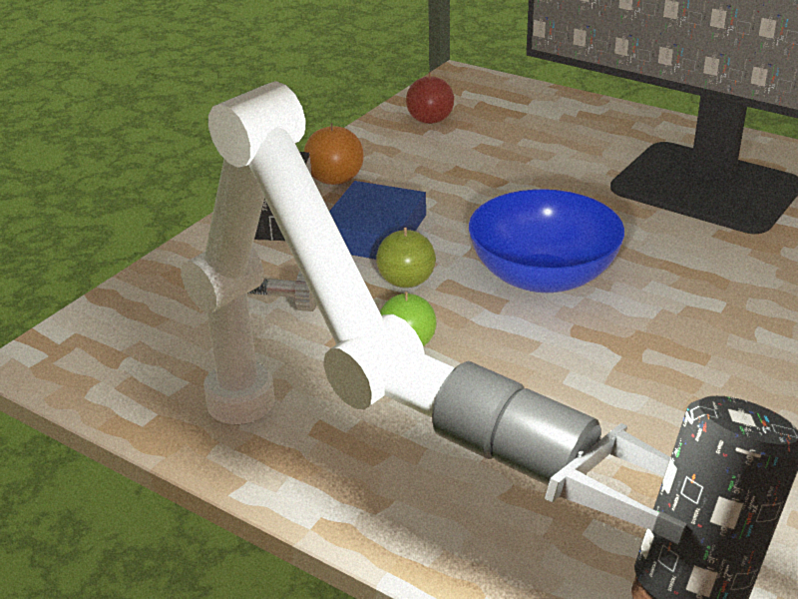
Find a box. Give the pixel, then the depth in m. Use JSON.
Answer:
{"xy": [376, 215], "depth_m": 1.348}

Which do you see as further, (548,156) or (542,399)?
(548,156)

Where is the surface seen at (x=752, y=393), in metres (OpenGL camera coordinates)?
(0.362, -0.096, -1.103)

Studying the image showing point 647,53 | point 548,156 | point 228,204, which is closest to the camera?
point 228,204

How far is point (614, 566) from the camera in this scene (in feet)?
3.024

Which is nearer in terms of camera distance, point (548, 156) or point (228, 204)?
point (228, 204)

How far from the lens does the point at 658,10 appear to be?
4.488 ft

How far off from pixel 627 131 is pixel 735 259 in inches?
14.23

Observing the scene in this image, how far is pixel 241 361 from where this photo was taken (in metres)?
1.057

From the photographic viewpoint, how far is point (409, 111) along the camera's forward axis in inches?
64.05

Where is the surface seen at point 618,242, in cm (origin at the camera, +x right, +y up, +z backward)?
(25.5, 6.6, -124.9)

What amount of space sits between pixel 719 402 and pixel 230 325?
0.496 m

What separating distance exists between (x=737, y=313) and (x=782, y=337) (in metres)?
0.059

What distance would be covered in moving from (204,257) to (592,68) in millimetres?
703

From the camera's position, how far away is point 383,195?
1.390 m

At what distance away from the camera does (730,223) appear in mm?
1363

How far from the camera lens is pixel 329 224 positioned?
0.840 m

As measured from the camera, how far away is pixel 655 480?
1005mm
